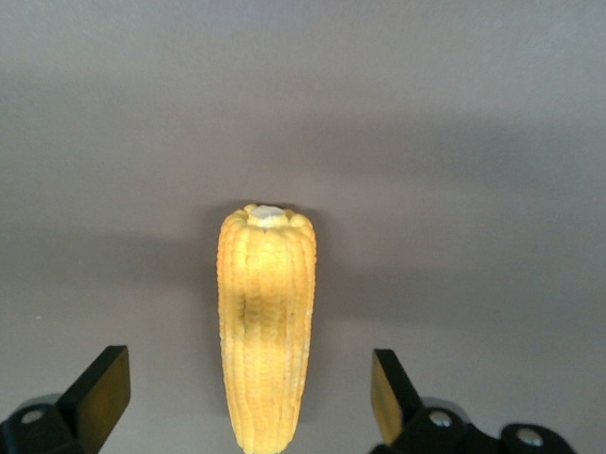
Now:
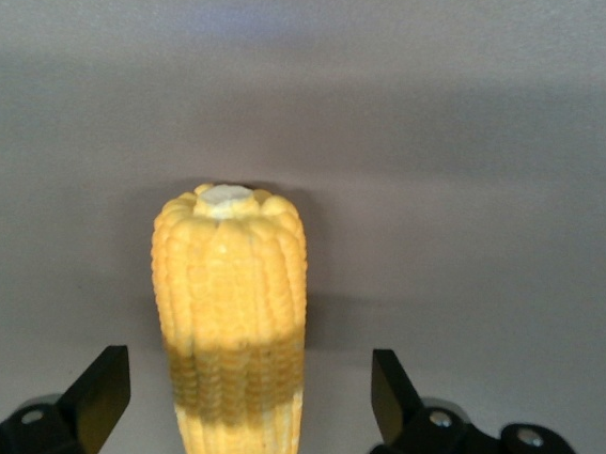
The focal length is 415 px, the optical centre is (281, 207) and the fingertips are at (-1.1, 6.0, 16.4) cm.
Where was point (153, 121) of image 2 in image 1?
[214, 151]
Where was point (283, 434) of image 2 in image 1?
[296, 373]
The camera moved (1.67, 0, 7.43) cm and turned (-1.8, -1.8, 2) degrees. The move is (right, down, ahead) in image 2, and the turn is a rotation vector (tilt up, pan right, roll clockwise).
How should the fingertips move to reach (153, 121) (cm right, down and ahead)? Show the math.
In image 1: (214, 151)
Lens distortion: small
With the camera's turn undone = (214, 151) rotated by (1.8, 1.8, -2) degrees = (225, 140)
Shift in x = 225 - 153 = 72 px
Pixels from centre = 225 - 281 = -56 px
Depth = (focal length * move right - pixels from centre * move ahead) / shift = (415 * 1.67 - (-56) * 7.43) / 72 = (693.05 - (-416.08)) / 72 = 1109.13 / 72 = 15.4 cm
Right of the camera = (x - centre x) * depth / focal length = (153 - 281) * 15.4 / 415 = -4.7 cm
Down from the camera = (y - centre y) * depth / focal length = (121 - 207) * 15.4 / 415 = -3.2 cm
From the fingertips = (right, down, depth) - fingertips = (-4.7, -3.2, 15.4) - (-1.1, 6.0, 16.4) = (-3.6, -9.2, -1.0) cm
Between the fingers? no
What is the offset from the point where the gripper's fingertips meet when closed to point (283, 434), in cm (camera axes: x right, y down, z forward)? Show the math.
In image 1: (296, 373)
Lens distortion: small
With the camera's turn undone = (296, 373) rotated by (1.8, 1.8, -2) degrees = (314, 358)
Shift in y = 358 - 434 = -76 px
Pixels from centre = 358 - 207 = 151 px
Depth = (focal length * move down - pixels from centre * move ahead) / shift = (415 * 0 - 151 * 7.43) / (-76) = (0 - 1121.93) / (-76) = -1121.93 / (-76) = 14.8 cm
Right of the camera = (x - centre x) * depth / focal length = (283 - 281) * 14.8 / 415 = 0.1 cm
Down from the camera = (y - centre y) * depth / focal length = (434 - 207) * 14.8 / 415 = 8.1 cm
From the fingertips = (right, down, depth) - fingertips = (0.1, 8.1, 14.8) - (-1.1, 6.0, 16.4) = (1.2, 2.1, -1.6) cm
Between the fingers? no
